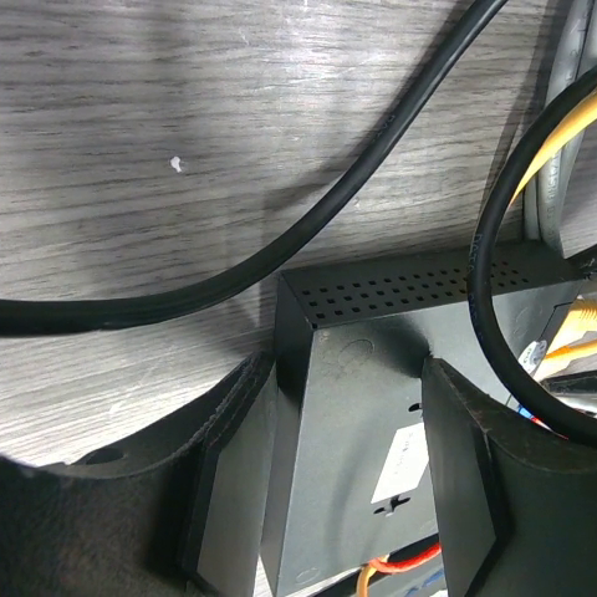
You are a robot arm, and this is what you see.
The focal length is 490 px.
Is the white label at x=407, y=457 within a radius of 4 cm around the gripper fingertips? Return a boolean.
Answer: false
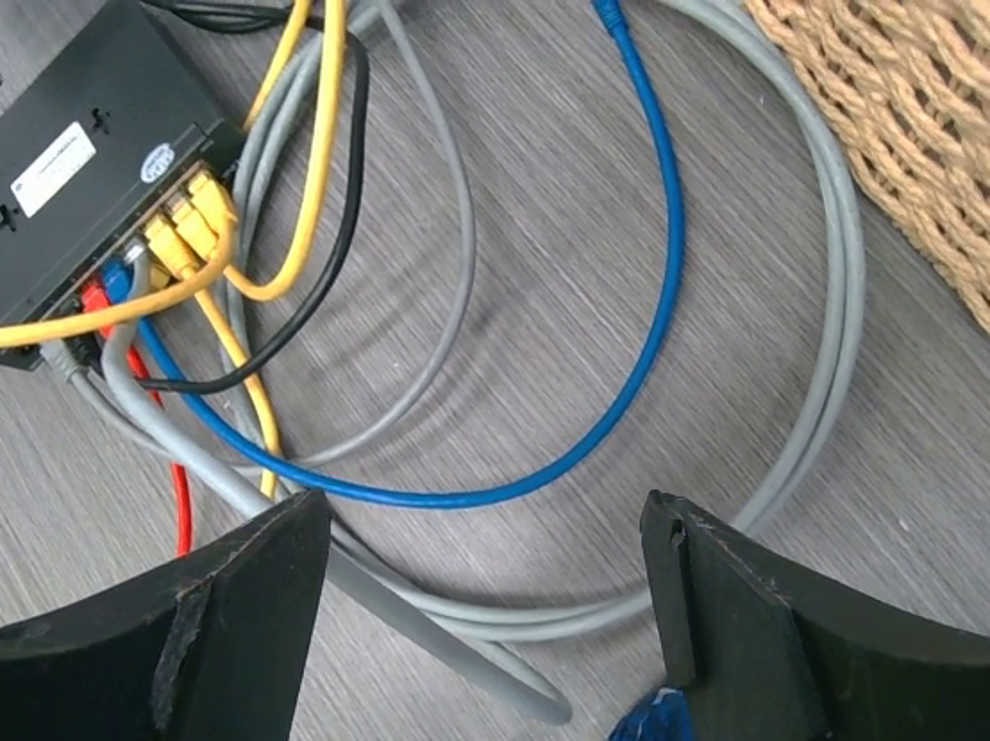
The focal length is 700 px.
Is the white label at x=70, y=150 within a radius of 50 cm around the gripper fingertips? Return a boolean.
Answer: true
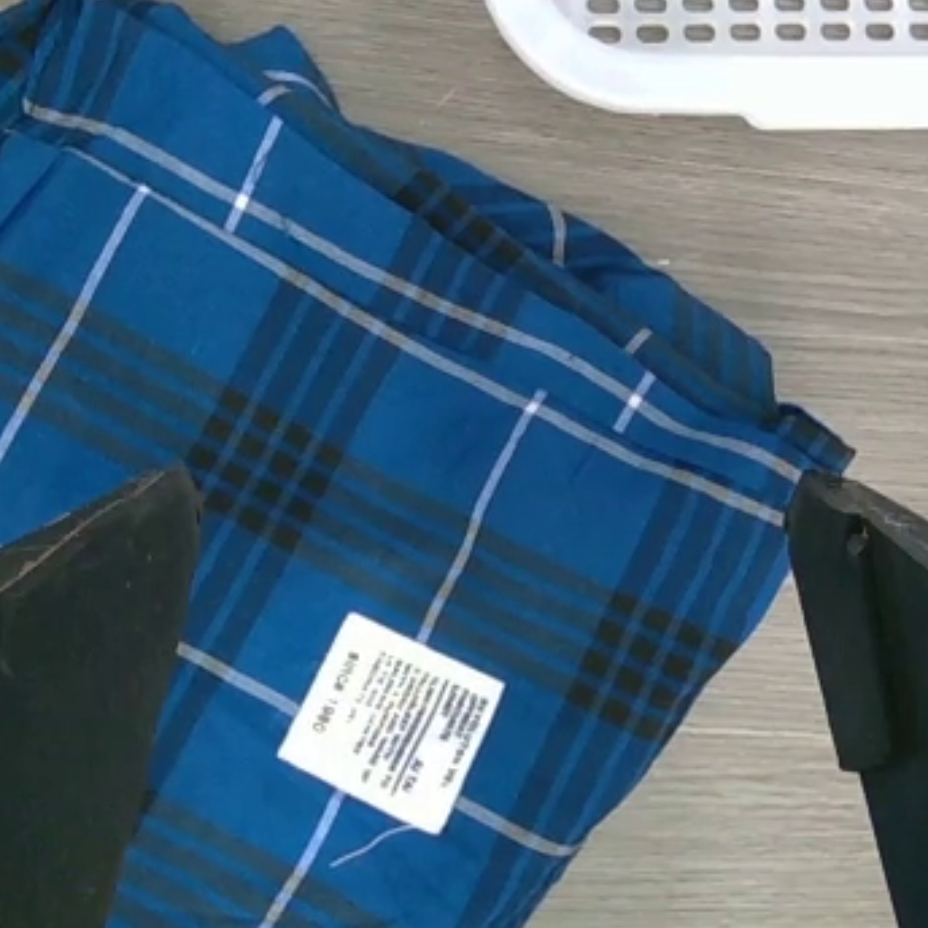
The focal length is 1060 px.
Is the white label at x=389, y=729 within a radius of 10 cm around the gripper fingertips? Return a boolean.
Answer: false
